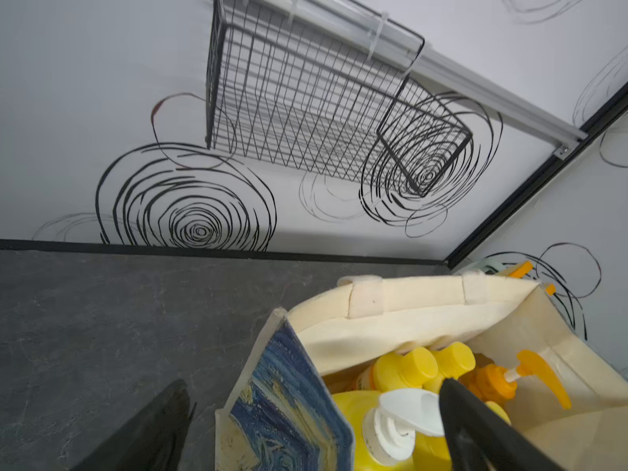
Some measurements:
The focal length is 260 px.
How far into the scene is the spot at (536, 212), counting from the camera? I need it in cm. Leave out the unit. 69
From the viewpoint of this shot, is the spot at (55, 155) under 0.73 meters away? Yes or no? yes
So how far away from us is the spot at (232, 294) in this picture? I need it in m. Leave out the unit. 0.49
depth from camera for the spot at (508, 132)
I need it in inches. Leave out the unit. 22
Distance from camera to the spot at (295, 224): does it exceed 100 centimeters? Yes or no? no
